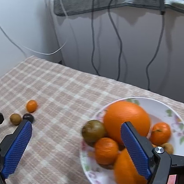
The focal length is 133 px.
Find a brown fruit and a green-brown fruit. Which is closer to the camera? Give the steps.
Brown fruit: at (15, 118), depth: about 26.6 cm
Green-brown fruit: at (93, 130), depth: about 17.1 cm
Depths: 17.1 < 26.6
Answer: green-brown fruit
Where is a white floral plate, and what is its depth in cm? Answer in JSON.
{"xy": [172, 113], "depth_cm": 18.3}
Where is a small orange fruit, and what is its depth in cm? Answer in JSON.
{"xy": [31, 106], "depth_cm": 28.8}
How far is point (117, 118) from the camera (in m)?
0.169
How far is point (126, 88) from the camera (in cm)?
29.2
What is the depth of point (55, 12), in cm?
48.2
